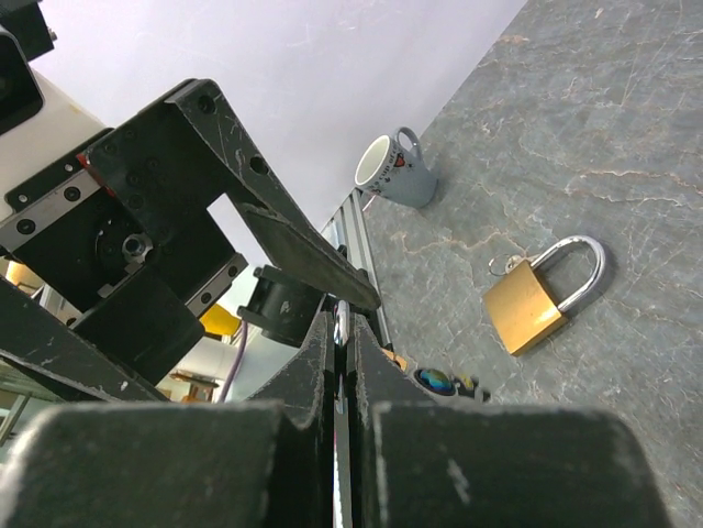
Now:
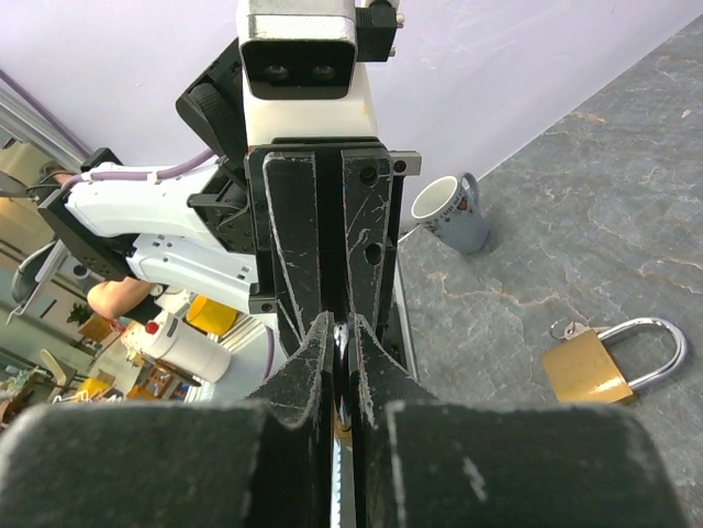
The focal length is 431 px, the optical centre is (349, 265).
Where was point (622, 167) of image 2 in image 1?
[546, 85]
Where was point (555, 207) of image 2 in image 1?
[491, 141]
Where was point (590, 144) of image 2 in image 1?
[517, 68]
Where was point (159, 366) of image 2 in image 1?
[176, 377]
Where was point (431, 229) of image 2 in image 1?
[376, 192]
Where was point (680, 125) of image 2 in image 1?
[594, 27]
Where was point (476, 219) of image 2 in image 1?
[418, 172]
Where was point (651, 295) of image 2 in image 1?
[577, 212]
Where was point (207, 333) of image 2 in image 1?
[220, 336]
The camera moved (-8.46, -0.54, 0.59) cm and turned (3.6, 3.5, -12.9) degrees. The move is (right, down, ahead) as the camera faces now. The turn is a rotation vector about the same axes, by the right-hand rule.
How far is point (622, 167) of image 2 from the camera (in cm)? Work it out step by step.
Same point in image 1: (546, 85)
Lens distortion: small
Without the rotation = (546, 85) rotated by (-3.6, -3.5, 12.9) degrees = (542, 163)
Parallax in x = 542 - 622 = -80 px
Pixels from centre = 542 - 349 = 193 px
Depth = (focal length · move right - pixels from centre · move ahead) / parallax = (431 · (-8.46) - 193 · 0.59) / (-80) = (-3646.26 - 113.87) / (-80) = -3760.13 / (-80) = 47.0 cm
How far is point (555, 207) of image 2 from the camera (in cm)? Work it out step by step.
Same point in image 1: (491, 141)
Lens distortion: small
Without the rotation = (491, 141) rotated by (-3.6, -3.5, 12.9) degrees = (481, 202)
Parallax in x = 481 - 555 = -74 px
Pixels from centre = 481 - 349 = 132 px
Depth = (focal length · move right - pixels from centre · move ahead) / parallax = (431 · (-8.46) - 132 · 0.59) / (-74) = (-3646.26 - 77.88) / (-74) = -3724.14 / (-74) = 50.3 cm
